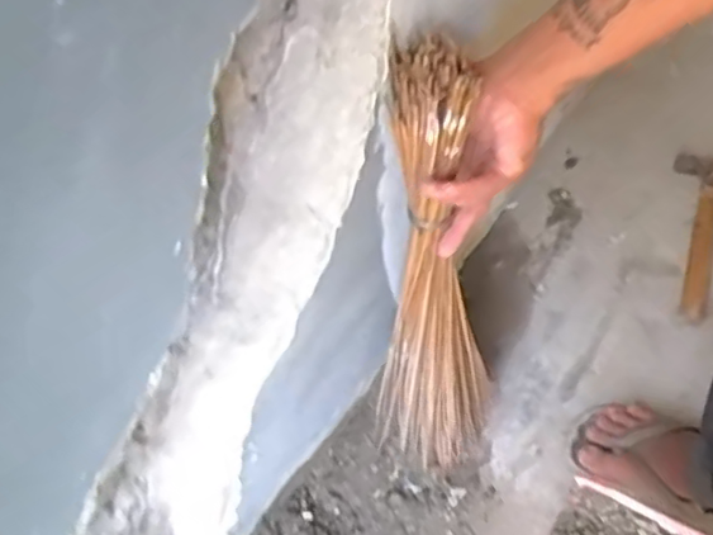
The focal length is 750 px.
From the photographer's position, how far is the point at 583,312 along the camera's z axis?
3.389ft

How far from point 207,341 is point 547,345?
0.54m

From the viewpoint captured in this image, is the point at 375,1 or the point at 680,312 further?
the point at 680,312

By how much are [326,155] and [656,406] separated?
2.147ft

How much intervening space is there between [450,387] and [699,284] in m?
0.47

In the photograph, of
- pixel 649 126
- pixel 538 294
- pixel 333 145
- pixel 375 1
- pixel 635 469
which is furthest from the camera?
pixel 649 126

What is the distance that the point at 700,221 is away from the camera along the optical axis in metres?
1.08

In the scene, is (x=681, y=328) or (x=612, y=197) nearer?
(x=681, y=328)

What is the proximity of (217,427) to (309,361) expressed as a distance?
0.12m

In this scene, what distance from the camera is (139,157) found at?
35.8cm

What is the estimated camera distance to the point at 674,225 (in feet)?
3.59

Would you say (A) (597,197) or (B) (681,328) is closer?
(B) (681,328)

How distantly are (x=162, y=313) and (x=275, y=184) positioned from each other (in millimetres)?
180

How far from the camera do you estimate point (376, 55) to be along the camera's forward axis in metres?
0.52

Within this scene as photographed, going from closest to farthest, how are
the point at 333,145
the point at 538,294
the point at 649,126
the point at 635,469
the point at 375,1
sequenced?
1. the point at 375,1
2. the point at 333,145
3. the point at 635,469
4. the point at 538,294
5. the point at 649,126

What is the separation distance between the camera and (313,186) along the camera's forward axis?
1.931ft

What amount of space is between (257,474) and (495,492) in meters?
0.32

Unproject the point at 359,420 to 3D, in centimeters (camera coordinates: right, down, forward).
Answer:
(0.3, 19.5, 96.2)

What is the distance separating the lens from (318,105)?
0.55m

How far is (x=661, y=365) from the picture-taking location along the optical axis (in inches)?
39.30

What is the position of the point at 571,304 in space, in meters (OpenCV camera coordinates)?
(0.301, 0.052, 1.037)

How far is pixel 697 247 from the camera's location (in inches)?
41.72

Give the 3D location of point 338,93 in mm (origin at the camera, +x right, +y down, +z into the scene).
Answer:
(-13, -125, 541)
